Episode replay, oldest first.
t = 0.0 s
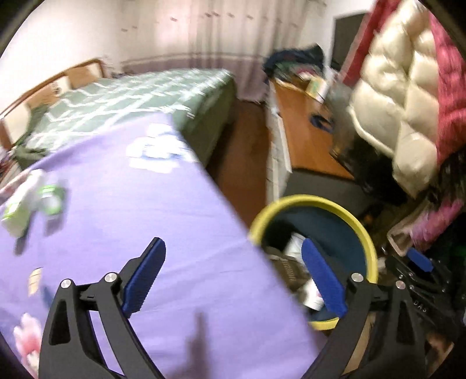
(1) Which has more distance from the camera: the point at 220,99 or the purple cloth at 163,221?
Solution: The point at 220,99 is further away.
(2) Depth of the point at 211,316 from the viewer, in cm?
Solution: About 13.6 cm.
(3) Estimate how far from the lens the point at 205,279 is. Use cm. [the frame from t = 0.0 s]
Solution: It's about 16.1 cm away.
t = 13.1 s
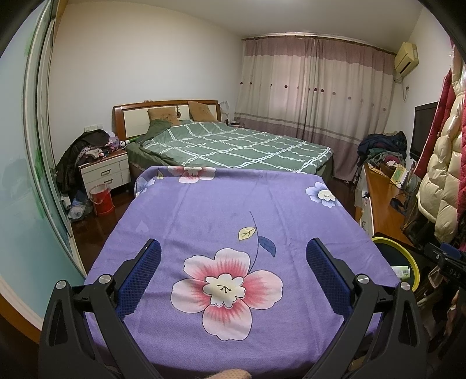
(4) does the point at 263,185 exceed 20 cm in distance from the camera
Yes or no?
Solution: yes
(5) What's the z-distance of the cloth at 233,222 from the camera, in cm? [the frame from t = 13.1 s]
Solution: Close to 39.9 cm.
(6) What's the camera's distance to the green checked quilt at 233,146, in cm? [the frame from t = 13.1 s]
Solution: The camera is 175.1 cm from the green checked quilt at 233,146.
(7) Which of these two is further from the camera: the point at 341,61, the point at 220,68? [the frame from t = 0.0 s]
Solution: The point at 220,68 is the more distant one.
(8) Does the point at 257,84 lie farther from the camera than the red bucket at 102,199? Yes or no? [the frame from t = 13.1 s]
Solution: yes
